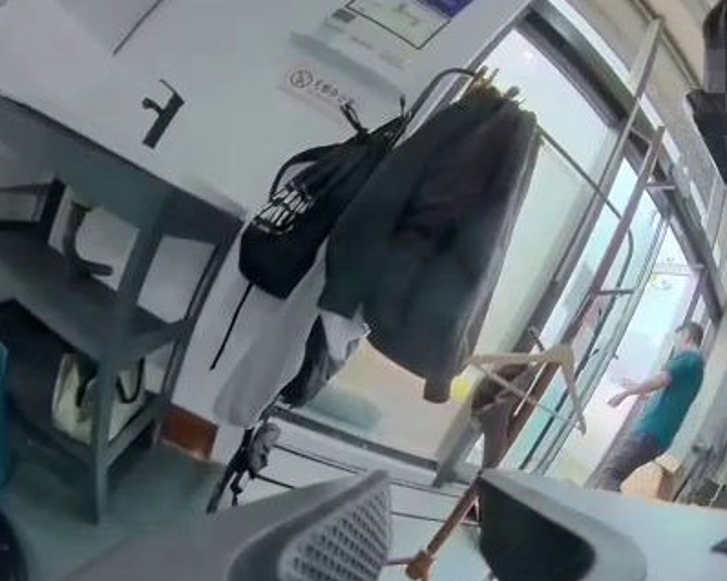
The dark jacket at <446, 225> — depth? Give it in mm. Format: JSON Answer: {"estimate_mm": 467}
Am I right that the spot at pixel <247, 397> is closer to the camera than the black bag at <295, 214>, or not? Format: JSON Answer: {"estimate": true}
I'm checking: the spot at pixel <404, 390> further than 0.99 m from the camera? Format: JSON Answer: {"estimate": true}
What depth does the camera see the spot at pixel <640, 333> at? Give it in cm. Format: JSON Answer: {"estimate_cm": 133.8}
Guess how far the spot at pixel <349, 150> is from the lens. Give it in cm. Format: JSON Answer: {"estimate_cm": 69.8}
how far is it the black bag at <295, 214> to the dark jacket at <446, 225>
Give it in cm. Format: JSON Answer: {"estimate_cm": 33.1}
